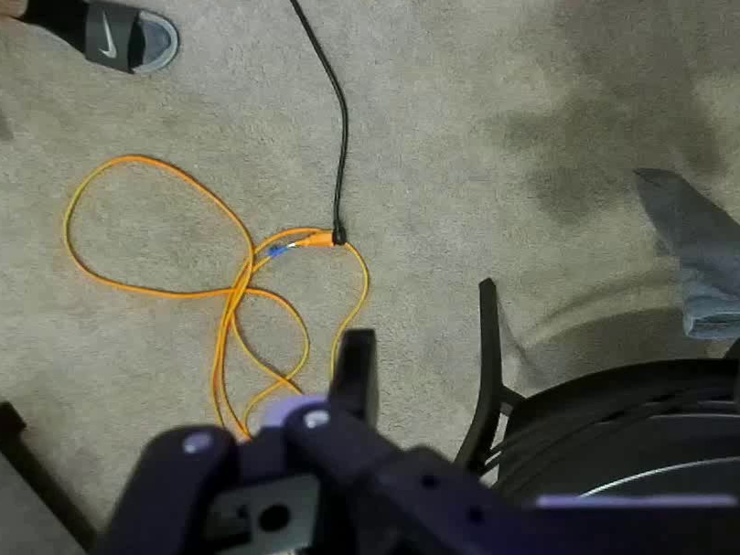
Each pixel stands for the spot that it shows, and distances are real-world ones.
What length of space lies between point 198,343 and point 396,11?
79.0 centimetres

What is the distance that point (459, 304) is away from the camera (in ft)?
4.421

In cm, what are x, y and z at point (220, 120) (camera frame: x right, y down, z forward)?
(-28.2, -30.2, 133.3)

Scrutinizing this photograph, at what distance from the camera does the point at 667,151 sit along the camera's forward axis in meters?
1.183

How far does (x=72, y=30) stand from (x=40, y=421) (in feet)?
2.868

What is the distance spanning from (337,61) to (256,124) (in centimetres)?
20.0

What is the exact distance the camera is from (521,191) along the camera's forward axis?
1.260 meters

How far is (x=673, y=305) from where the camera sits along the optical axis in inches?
49.85

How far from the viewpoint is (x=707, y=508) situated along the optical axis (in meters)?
0.091

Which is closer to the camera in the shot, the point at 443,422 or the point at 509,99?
the point at 509,99

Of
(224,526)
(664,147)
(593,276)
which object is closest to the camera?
(224,526)

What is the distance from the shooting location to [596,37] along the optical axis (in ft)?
3.790

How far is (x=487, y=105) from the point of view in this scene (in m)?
1.228

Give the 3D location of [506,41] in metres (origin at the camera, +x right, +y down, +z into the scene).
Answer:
(0.244, -0.421, 1.189)

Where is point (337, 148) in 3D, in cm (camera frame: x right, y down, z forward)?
(-6.1, -24.7, 130.4)

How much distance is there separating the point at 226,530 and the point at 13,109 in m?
1.505

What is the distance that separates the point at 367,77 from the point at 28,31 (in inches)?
25.62

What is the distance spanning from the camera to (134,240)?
1.439 metres

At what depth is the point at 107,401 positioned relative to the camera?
1.565 meters

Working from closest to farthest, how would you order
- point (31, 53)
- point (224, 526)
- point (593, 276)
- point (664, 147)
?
point (224, 526) < point (664, 147) < point (593, 276) < point (31, 53)

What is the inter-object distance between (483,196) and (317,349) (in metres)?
0.476

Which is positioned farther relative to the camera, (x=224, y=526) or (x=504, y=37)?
(x=504, y=37)

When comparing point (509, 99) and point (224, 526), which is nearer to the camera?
point (224, 526)
